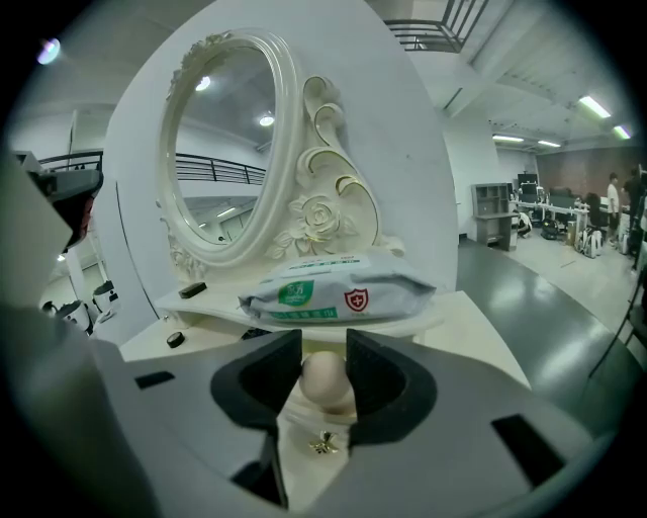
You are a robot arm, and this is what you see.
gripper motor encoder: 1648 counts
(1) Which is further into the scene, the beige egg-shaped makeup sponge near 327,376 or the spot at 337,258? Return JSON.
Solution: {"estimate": "spot at 337,258"}
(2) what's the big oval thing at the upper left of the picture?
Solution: a mirror with an ornate frame
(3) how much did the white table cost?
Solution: i can't tell what it cost from a photo.
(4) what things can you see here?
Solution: an oval mirror with a carved frame, a packet of wipes, a small rounded beige object, a white vanity table, and people and desks in the background.
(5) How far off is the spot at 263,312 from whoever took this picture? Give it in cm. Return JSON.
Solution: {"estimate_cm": 14.4}
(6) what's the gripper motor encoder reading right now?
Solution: 1648 counts
